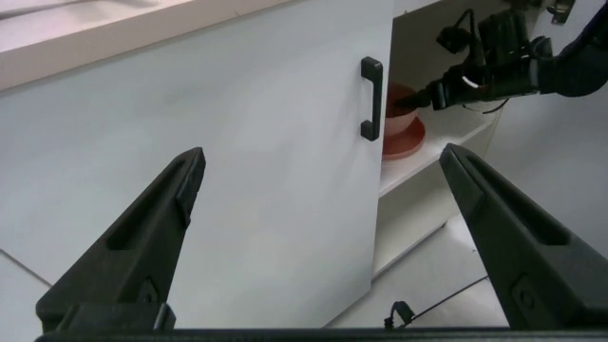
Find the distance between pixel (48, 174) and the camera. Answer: around 208 mm
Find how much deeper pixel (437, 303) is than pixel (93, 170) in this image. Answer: around 571 mm
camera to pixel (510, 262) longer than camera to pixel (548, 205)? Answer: no
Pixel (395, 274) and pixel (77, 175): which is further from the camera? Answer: pixel (395, 274)
